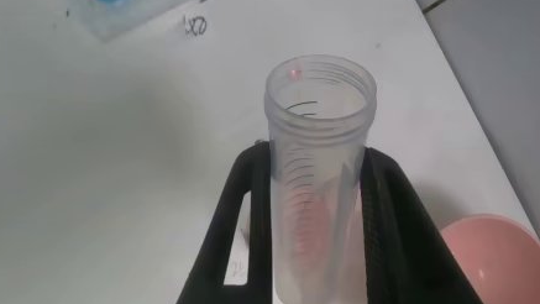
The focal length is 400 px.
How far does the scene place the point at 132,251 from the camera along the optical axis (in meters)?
0.30

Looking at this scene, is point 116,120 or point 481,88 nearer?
point 116,120

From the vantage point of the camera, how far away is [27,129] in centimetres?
28.7

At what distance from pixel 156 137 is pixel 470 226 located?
0.822ft

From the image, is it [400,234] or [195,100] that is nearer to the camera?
[400,234]

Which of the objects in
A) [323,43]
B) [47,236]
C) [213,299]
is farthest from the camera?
[323,43]

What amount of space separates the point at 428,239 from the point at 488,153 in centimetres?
34.5

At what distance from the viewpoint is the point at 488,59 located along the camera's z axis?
0.34 metres

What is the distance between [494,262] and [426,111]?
0.14 metres

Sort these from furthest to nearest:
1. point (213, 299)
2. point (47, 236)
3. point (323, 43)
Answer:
point (323, 43), point (47, 236), point (213, 299)

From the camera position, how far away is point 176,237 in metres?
0.30

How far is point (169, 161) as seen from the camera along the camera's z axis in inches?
12.16

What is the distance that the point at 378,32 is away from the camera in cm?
36.3

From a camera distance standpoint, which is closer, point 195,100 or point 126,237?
point 126,237

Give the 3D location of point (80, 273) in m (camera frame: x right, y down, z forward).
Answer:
(-0.136, 0.088, 0.286)

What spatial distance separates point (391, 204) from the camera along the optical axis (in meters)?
0.10

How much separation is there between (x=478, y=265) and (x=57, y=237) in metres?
0.34

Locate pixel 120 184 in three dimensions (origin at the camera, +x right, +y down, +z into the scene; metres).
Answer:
(-0.110, 0.025, 0.299)

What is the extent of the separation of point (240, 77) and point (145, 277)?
6.75 inches

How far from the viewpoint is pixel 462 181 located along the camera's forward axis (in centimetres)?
37.2

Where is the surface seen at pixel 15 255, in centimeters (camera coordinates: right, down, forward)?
(-17.7, 7.2, 27.7)

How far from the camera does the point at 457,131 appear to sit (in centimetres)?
37.5
